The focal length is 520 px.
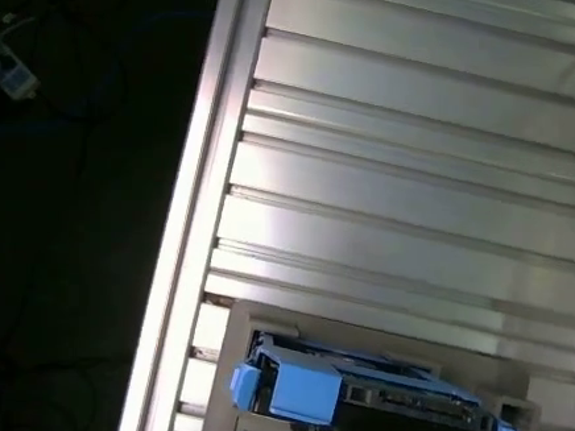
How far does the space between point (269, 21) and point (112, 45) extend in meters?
0.96

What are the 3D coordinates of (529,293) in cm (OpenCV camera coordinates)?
(17.6, 5.7, 37.6)

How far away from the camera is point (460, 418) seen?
215 millimetres

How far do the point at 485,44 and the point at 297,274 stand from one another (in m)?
0.22

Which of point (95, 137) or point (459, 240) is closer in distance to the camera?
point (459, 240)

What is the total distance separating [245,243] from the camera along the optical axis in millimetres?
375

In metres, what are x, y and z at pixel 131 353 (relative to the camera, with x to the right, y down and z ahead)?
(-0.355, 0.315, 1.160)

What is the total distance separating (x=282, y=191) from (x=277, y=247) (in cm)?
4.0

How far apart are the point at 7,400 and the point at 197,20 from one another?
97.9cm

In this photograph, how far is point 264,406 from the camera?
8.32 inches

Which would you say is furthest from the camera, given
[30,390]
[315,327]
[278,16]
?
[30,390]

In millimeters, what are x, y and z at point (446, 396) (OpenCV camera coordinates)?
(73, 83, 235)

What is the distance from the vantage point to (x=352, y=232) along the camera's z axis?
377 millimetres

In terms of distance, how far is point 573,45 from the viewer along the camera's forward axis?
0.40 meters

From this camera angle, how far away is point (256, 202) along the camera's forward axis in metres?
0.38

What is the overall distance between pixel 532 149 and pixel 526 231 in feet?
0.20

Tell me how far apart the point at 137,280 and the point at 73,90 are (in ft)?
1.53

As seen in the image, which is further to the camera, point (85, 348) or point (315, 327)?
point (85, 348)

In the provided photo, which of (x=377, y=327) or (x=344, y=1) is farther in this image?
(x=344, y=1)

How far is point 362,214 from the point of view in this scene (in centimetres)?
37.9

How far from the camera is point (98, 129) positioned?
1.21m

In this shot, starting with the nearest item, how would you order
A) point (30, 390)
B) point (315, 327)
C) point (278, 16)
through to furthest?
point (315, 327), point (278, 16), point (30, 390)

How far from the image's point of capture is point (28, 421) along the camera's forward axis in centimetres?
113.8
